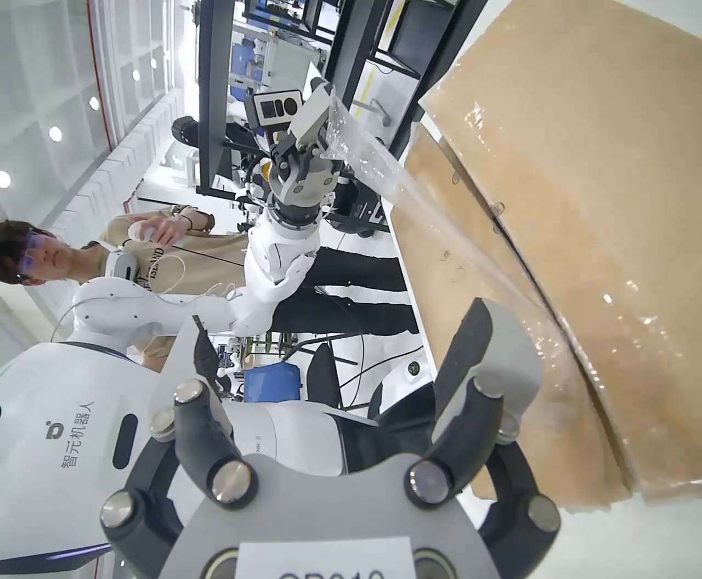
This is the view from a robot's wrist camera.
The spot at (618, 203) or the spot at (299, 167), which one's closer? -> the spot at (618, 203)
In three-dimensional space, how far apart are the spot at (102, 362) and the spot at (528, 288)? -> approx. 0.512 m
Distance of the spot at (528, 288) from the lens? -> approx. 0.155 m
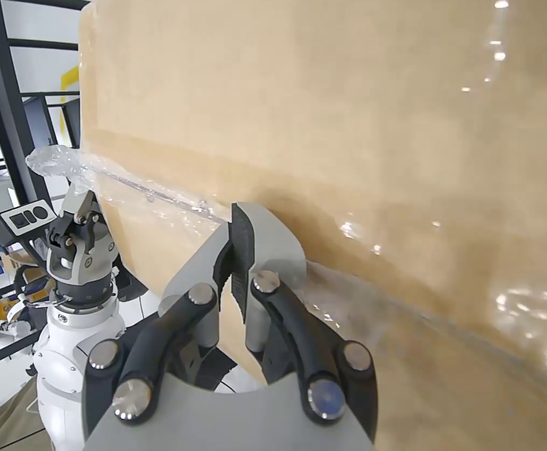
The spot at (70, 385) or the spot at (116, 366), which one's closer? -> the spot at (116, 366)
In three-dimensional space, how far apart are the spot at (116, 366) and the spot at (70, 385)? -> approx. 0.344 m
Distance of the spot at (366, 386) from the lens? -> approx. 0.072 m
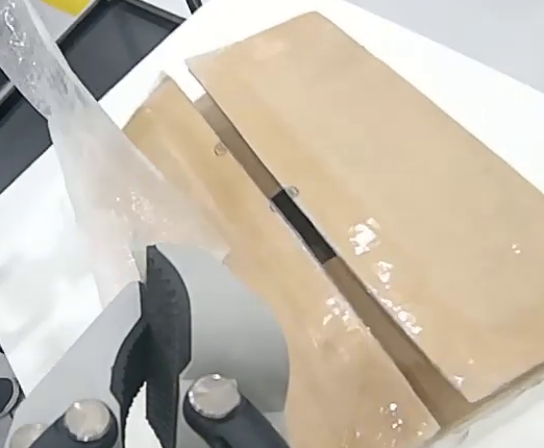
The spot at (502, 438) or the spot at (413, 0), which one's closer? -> the spot at (502, 438)
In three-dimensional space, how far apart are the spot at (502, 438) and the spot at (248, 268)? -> approx. 0.246 m
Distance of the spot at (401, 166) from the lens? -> approx. 0.335 m
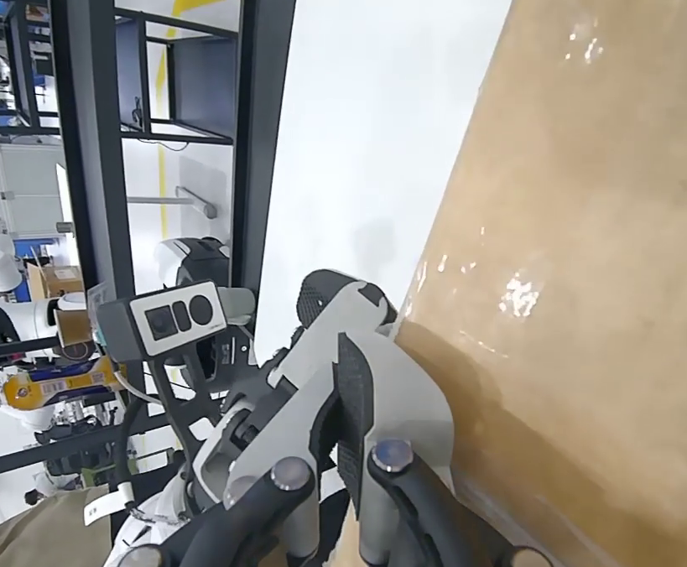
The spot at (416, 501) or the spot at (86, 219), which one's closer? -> the spot at (416, 501)
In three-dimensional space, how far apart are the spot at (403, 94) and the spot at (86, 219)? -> approx. 0.683 m
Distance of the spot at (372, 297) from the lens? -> approx. 0.155 m
